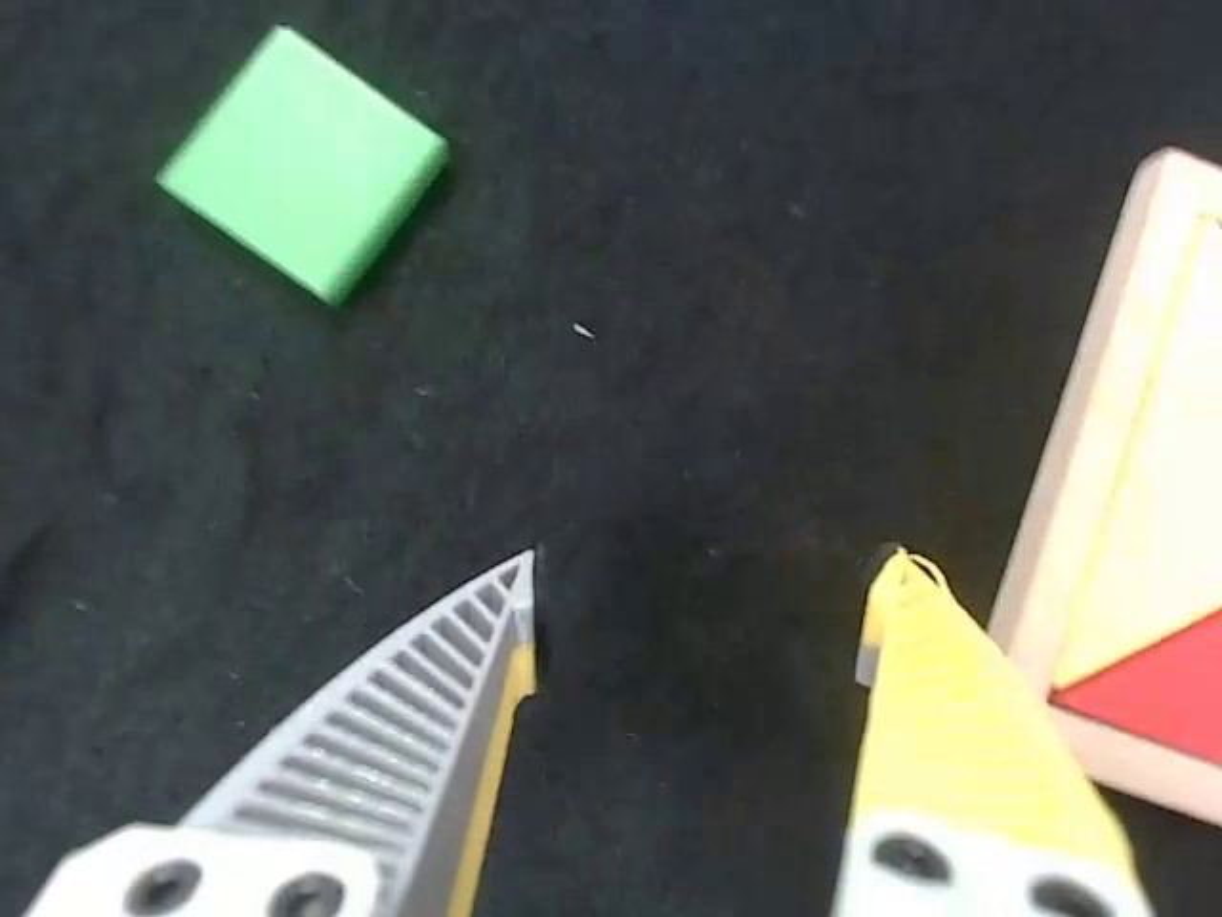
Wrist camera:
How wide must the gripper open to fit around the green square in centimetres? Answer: roughly 3.8 cm
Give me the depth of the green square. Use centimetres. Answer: Around 15.5 cm.
